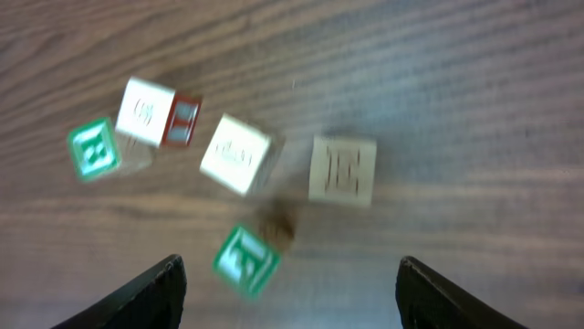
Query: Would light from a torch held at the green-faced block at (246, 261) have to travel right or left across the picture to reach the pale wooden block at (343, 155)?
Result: Right.
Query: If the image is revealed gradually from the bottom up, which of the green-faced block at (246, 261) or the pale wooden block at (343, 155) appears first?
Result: The green-faced block.
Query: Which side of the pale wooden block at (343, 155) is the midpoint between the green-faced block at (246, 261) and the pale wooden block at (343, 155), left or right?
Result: Left.
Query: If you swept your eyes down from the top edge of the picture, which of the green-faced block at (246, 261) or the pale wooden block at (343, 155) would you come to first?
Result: The pale wooden block.
